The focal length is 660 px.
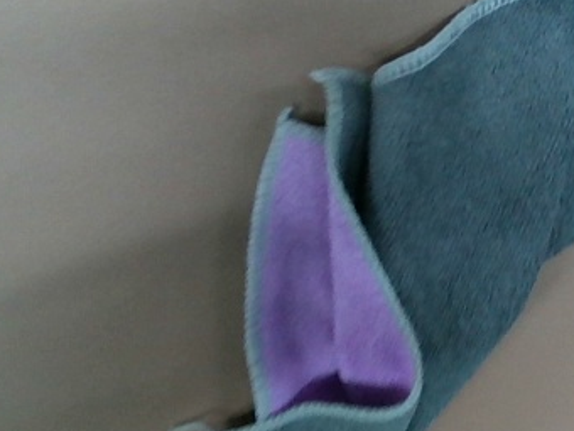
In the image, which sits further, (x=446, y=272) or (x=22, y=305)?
(x=22, y=305)

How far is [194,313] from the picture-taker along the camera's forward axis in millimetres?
280

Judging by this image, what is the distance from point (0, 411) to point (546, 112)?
0.859 feet

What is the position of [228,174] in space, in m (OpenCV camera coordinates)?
(-0.021, -0.015, 0.254)

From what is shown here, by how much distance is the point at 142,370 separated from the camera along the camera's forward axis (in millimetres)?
292

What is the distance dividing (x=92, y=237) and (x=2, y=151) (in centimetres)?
4.4

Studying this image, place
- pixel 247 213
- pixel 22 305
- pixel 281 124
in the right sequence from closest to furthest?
pixel 281 124
pixel 247 213
pixel 22 305

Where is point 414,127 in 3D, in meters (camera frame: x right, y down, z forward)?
(0.045, -0.031, 0.226)

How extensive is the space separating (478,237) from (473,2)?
8.4cm

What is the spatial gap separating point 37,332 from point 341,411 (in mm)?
130

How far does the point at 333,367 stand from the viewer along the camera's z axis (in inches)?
10.95

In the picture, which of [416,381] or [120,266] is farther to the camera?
[120,266]

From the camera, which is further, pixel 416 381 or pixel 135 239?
pixel 135 239

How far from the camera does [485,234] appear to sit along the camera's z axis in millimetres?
235

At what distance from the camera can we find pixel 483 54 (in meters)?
0.222

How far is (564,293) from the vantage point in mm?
265

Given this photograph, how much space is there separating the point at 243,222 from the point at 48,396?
121 mm

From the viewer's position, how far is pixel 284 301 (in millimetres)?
264

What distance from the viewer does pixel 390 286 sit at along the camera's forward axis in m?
0.230

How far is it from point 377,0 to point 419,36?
0.019m

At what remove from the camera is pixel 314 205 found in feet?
0.802

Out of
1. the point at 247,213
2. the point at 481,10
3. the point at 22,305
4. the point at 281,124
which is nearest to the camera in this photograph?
the point at 481,10

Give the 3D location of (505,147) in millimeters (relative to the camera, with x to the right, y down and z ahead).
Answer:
(80, -25, 230)
